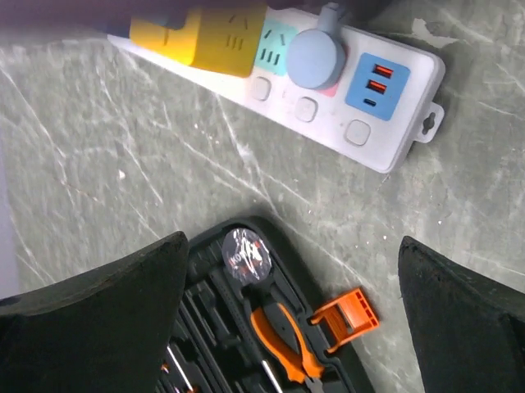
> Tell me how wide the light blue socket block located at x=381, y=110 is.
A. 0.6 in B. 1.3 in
B.
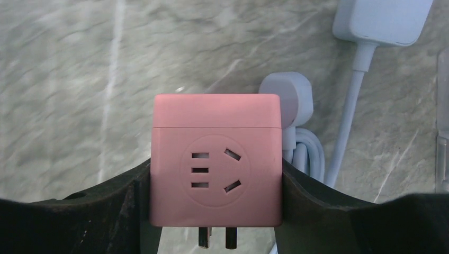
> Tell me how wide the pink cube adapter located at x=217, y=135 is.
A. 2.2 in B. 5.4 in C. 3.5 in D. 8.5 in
A.
